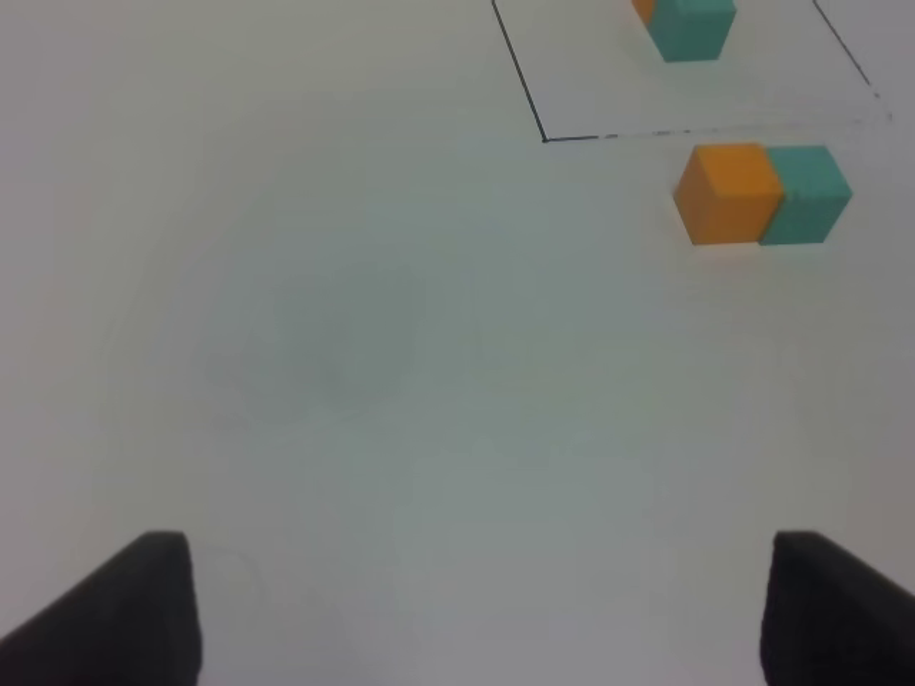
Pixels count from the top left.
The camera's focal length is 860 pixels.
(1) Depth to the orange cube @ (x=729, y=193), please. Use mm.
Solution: 467 millimeters.
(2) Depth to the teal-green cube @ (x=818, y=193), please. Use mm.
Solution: 467 millimeters.
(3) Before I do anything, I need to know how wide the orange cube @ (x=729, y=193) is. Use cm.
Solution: 6.2 centimeters.
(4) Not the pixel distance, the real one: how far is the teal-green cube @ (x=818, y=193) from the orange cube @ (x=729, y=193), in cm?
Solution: 4.7 centimeters.
